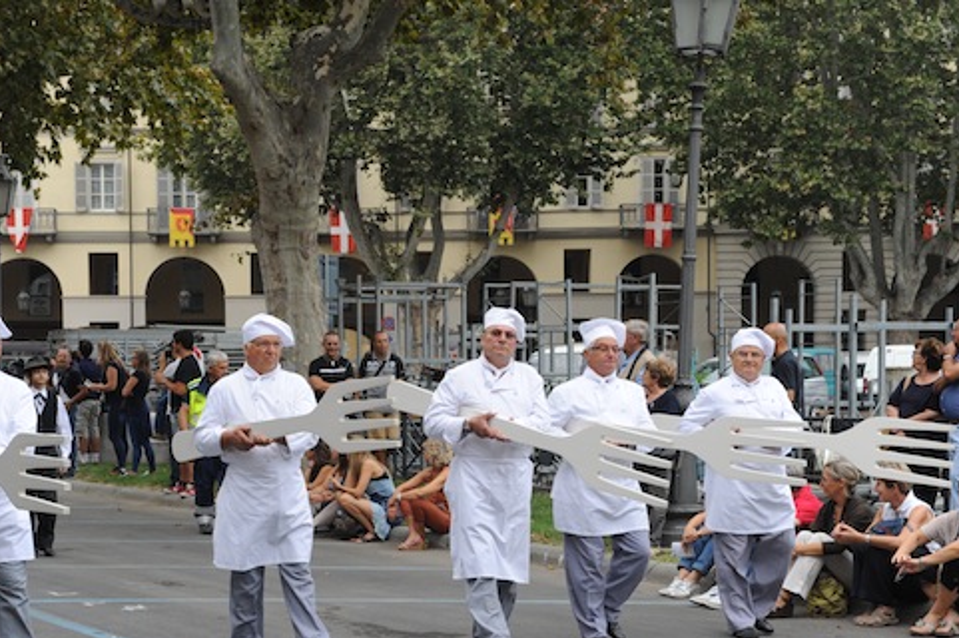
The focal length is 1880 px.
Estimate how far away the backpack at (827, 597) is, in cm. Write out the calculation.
Edge pixels: (827, 571), (827, 617)
Physical size ~ 30.6 cm
Size in the image = 617 - 571 = 46 px
Depth = focal length * physical size / size in the image = 1880 * 30.6 / 46 = 1250.6 cm
